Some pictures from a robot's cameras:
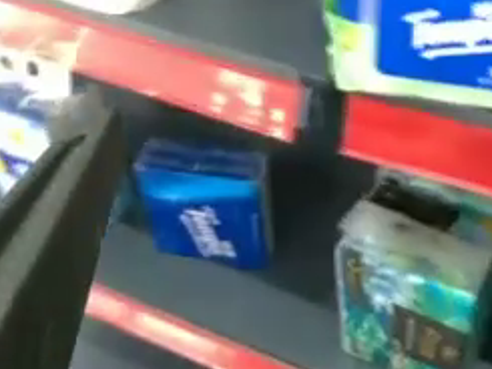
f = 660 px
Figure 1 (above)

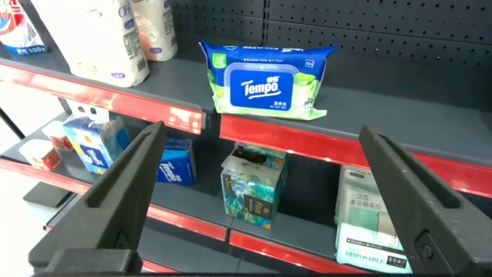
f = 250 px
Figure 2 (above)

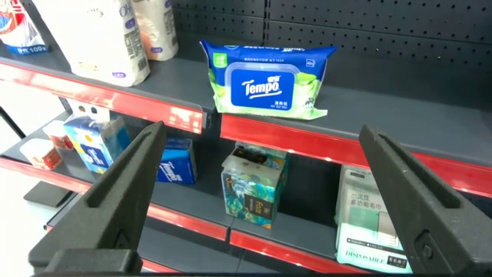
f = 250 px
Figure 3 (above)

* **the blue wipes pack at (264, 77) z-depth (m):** 0.376
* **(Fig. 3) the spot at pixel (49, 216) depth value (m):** 1.585
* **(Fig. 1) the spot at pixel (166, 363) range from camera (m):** 1.033
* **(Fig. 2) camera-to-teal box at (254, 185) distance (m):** 0.572
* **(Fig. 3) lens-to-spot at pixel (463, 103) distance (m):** 0.442
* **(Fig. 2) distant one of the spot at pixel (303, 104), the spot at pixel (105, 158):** spot at pixel (105, 158)
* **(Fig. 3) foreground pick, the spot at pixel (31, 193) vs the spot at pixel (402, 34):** spot at pixel (402, 34)
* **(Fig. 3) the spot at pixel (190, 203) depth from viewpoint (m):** 0.743
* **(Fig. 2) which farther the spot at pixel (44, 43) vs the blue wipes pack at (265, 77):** spot at pixel (44, 43)
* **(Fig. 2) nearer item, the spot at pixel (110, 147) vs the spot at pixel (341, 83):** spot at pixel (341, 83)
